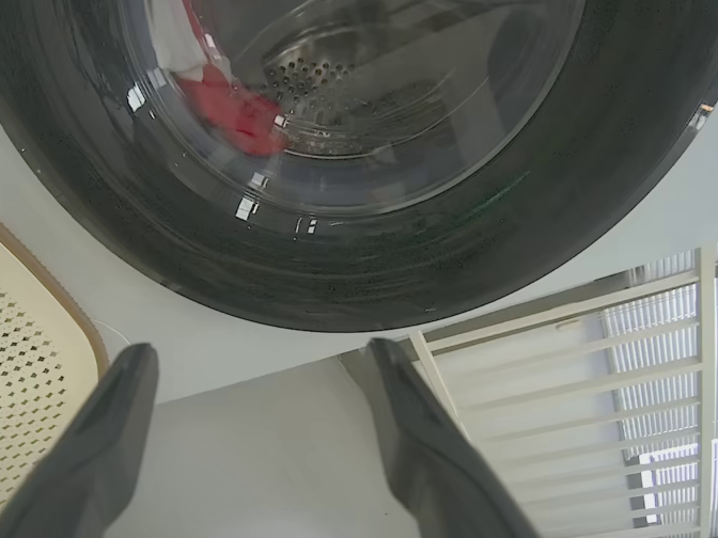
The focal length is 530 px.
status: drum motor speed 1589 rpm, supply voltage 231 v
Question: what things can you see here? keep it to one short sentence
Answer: there's a front-loading washing machine with red and white fabric inside, a cream basket with holes, a pale slatted rack or railing, and two dark gripper fingers.

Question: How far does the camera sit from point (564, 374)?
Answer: Around 1497 mm

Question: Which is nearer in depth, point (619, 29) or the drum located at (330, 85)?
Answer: Point (619, 29)

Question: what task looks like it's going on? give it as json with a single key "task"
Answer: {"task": "doing laundry"}

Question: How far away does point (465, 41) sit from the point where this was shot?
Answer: Around 367 mm

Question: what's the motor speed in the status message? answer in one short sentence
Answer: the motor speed is 1589 rpm.

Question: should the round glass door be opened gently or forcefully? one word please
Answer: gently

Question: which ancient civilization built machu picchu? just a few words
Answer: the inca

